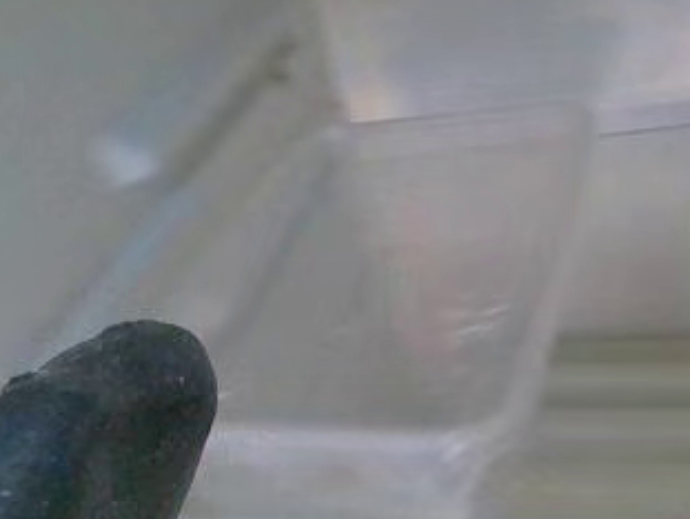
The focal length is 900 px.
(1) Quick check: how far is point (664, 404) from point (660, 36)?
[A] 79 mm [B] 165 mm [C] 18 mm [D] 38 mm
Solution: [B]
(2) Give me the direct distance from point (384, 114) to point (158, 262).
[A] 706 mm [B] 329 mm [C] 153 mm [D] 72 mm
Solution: [C]
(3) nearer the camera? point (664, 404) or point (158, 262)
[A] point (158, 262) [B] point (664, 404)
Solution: [A]
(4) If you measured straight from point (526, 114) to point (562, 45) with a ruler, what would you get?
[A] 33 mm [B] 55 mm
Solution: [A]
